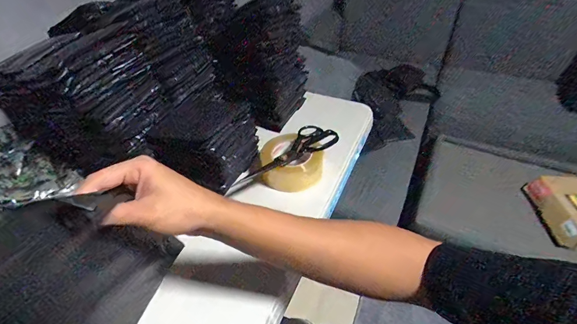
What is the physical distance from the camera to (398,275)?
0.365 metres

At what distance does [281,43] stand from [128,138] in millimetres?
367

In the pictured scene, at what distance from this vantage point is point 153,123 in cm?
58.1

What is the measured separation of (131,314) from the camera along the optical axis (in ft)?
1.375

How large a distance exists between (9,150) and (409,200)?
0.893m

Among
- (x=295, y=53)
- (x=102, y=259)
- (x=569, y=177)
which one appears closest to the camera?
(x=102, y=259)

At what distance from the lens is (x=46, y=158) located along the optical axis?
61.0 centimetres

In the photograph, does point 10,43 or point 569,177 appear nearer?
point 10,43

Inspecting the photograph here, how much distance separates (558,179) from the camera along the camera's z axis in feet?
3.431

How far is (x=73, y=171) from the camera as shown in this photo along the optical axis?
2.013 feet

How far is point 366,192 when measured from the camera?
994mm

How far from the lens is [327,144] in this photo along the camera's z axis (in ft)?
2.104

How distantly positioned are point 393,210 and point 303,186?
511 mm

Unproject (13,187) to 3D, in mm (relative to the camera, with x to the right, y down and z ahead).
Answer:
(-470, 43, 559)

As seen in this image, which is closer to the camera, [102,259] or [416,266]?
[416,266]

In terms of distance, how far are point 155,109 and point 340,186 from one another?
0.367 meters

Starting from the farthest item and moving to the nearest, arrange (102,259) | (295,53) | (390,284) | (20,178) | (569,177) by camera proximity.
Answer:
(569,177) → (295,53) → (20,178) → (102,259) → (390,284)

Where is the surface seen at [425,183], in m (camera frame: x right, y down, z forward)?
(0.336, 0.052, 0.805)

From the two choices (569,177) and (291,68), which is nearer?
(291,68)

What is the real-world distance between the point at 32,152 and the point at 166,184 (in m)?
0.456

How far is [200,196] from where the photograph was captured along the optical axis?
33.6 centimetres

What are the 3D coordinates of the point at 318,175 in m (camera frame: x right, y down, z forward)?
(0.058, 0.025, 0.630)

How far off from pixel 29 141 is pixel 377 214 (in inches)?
35.80
